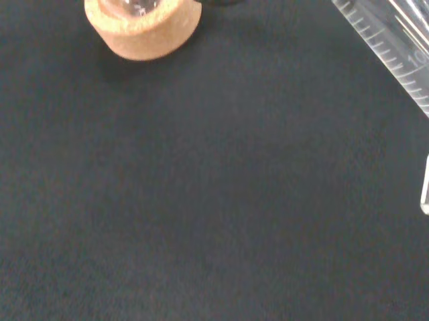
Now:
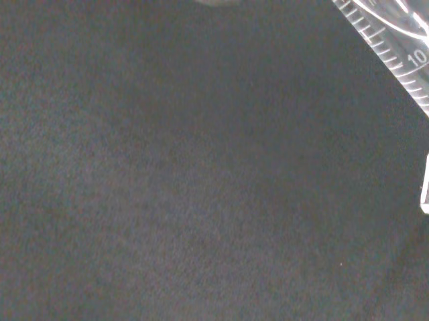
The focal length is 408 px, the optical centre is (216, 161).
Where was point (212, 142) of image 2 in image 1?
[201, 208]
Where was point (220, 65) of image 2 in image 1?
[208, 135]
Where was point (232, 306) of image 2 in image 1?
out of view
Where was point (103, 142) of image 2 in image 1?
[92, 219]
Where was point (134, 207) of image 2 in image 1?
[117, 287]
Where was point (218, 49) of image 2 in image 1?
[206, 121]
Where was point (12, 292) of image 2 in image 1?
out of view
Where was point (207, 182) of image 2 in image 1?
[196, 253]
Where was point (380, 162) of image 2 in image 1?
[387, 215]
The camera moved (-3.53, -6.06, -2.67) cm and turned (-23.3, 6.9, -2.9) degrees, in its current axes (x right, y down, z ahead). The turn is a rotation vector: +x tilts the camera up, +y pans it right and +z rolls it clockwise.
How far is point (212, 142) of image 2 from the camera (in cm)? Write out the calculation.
Match in image 1: (201, 208)
Lens distortion: small
Corrected for the turn = (201, 208) rotated by (23.3, -6.9, 2.9) degrees = (151, 36)
Shift in y = 36 − 142 = -106 px
Pixels from centre = 36 − 161 = -125 px
Depth = (focal length × move down − pixels from centre × move ahead) / shift = (408 × (-6.06) − (-125) × (-2.67)) / (-106) = (-2472.48 − 333.75) / (-106) = -2806.23 / (-106) = 26.5 cm
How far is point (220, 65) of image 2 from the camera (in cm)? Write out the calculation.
Match in image 1: (208, 135)
Lens distortion: small
Corrected for the turn = (208, 135) rotated by (23.3, -6.9, 2.9) degrees = (160, -50)
Shift in y = -50 − 65 = -115 px
Pixels from centre = -50 − 161 = -211 px
Depth = (focal length × move down − pixels from centre × move ahead) / shift = (408 × (-6.06) − (-211) × (-2.67)) / (-115) = (-2472.48 − 563.37) / (-115) = -3035.85 / (-115) = 26.4 cm
